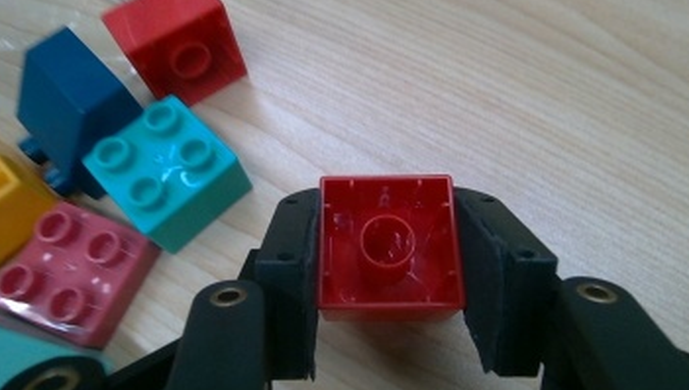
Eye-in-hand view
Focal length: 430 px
In this photo, of the surface at (x=646, y=36) and the surface at (x=165, y=108), the more distant one is the surface at (x=646, y=36).
The surface at (x=548, y=206) lies at roughly 127 millimetres from the camera.
From the camera's viewpoint, the farther of the surface at (x=264, y=4) and the surface at (x=483, y=100) is the surface at (x=264, y=4).
In camera coordinates, the surface at (x=256, y=112) has a depth of 144 millimetres.
